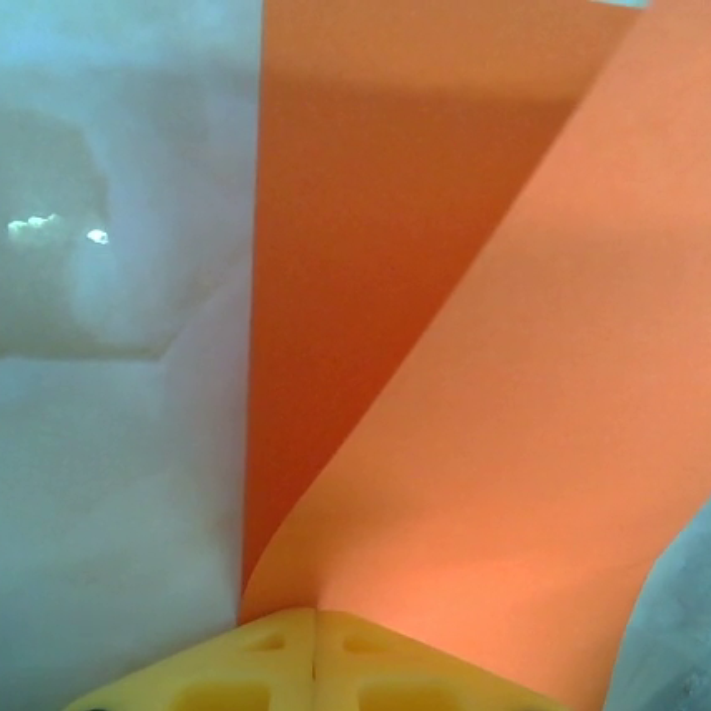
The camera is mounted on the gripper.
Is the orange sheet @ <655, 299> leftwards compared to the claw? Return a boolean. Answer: false
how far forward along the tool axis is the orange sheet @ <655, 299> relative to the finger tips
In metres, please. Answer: 0.049 m.
